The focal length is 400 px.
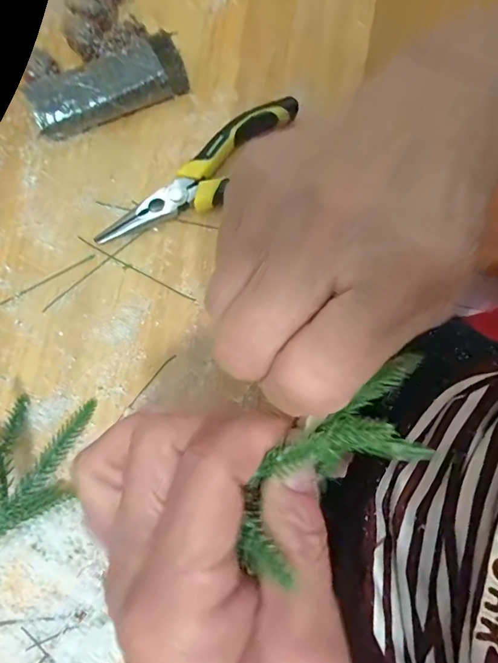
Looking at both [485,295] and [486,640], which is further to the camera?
[485,295]

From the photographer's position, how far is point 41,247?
0.27 m

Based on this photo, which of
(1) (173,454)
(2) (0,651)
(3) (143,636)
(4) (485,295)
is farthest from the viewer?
(4) (485,295)

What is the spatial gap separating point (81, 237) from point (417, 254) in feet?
0.77

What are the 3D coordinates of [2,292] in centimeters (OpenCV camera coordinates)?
(-16.0, -2.5, 26.3)

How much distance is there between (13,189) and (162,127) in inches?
4.39

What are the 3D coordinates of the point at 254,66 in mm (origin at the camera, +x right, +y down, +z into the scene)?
(4, -196, 298)

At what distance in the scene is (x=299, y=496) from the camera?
4.96 inches

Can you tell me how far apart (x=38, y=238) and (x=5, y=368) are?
0.09 metres

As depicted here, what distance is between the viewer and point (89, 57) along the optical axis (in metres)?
0.29

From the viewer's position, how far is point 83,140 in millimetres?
283

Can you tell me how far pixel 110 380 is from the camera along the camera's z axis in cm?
25.1

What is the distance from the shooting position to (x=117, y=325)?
25.8 centimetres

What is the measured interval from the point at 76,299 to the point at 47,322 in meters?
0.02

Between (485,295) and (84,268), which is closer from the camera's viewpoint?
(84,268)

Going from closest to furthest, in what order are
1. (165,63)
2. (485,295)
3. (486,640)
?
(486,640), (165,63), (485,295)

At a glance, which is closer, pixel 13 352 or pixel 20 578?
pixel 20 578

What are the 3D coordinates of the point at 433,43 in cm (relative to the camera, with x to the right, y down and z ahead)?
(21.1, -33.1, 46.4)

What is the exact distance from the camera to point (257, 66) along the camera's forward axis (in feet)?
0.98

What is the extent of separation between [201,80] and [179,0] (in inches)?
2.75

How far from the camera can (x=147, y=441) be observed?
0.13 metres

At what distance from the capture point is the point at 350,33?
0.31 meters
